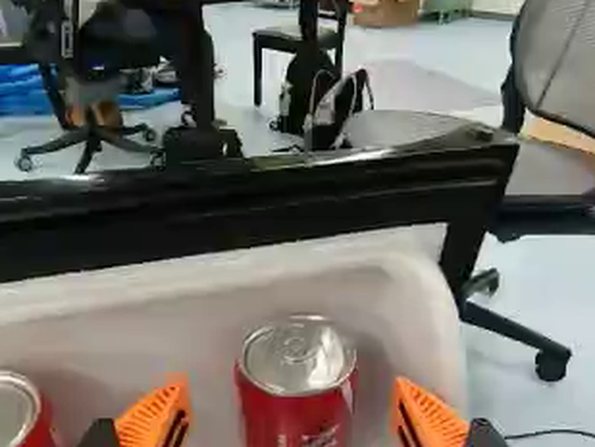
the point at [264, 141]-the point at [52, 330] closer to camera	The point at [52, 330].
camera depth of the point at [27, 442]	165 mm.
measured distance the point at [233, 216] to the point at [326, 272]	46 mm.
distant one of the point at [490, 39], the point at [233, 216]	The point at [490, 39].
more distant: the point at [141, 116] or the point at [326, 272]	The point at [141, 116].
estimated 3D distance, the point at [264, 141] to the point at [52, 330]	2557 mm.
